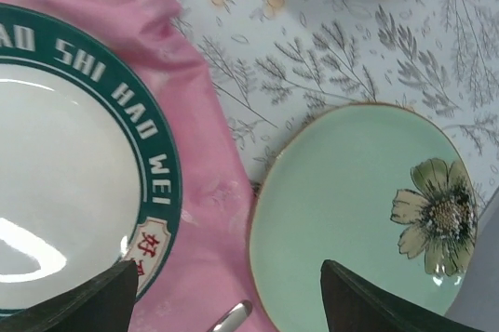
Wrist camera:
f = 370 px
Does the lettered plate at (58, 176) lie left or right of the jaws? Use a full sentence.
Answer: Aligning the TCP with the lettered plate at (58, 176) requires a shift to the left.
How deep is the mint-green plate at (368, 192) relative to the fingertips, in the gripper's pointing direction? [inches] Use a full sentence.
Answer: Along where the gripper points, the separation between its tips and the mint-green plate at (368, 192) is 4.9 inches.
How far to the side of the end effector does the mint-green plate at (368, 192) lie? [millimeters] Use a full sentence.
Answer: Relative to the jaws, the side-to-side position of the mint-green plate at (368, 192) is 110 millimeters right.
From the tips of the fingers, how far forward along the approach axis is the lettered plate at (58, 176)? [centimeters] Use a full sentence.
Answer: In the pointing direction, the distance still to close between the jaws and the lettered plate at (58, 176) is 8.4 centimeters.
